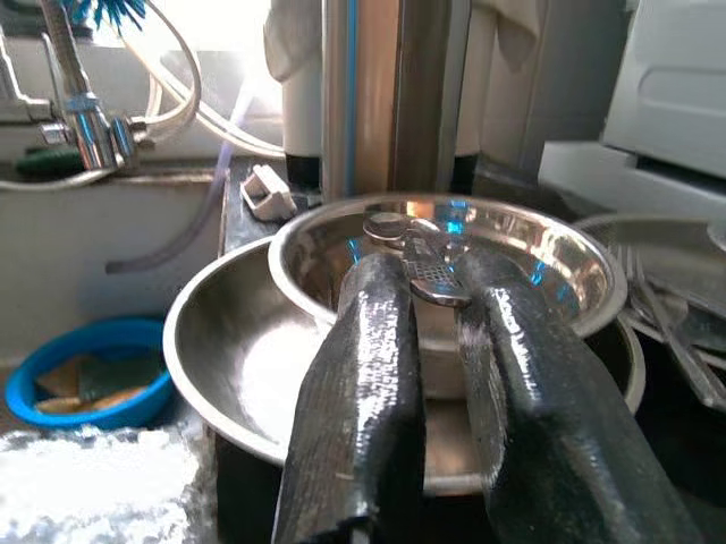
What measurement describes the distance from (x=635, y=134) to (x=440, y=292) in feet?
1.394

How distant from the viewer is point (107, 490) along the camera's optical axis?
126mm

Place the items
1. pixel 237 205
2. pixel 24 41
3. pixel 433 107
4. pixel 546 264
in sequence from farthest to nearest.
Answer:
pixel 24 41 → pixel 237 205 → pixel 433 107 → pixel 546 264

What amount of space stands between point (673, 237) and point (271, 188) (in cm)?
27.6

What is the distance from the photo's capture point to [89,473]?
0.131 m

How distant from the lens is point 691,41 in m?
0.366

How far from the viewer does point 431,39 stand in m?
0.294

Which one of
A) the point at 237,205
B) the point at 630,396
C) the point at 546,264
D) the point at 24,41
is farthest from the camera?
the point at 24,41

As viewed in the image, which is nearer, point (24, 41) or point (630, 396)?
point (630, 396)

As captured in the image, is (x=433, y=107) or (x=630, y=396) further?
(x=433, y=107)

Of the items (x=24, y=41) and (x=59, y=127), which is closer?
(x=59, y=127)

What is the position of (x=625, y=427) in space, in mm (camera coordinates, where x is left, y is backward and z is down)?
(-34, -57, 21)

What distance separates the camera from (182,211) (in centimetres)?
49.6

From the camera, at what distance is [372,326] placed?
66mm

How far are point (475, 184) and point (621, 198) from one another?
13.6 cm

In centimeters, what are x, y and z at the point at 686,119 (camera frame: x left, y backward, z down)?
(-27.2, -37.1, -12.3)

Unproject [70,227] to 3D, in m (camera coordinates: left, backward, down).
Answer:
(0.308, -0.480, -0.042)

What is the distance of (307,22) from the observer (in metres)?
0.362

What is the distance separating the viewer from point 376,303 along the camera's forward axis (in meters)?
0.071

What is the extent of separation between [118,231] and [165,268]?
62 mm

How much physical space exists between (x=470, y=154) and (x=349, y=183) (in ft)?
0.513

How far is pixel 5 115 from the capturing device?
17.18 inches

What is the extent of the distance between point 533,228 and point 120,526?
189mm
